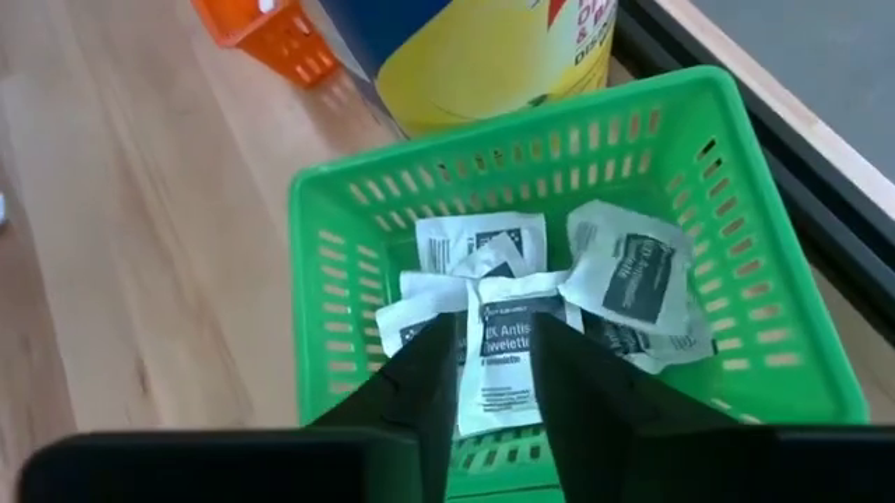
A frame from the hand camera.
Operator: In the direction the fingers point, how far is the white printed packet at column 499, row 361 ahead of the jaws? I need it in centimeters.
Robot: 4.4
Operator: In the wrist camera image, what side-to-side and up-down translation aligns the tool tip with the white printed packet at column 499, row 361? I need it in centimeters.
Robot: 0.5 right, then 4.0 down
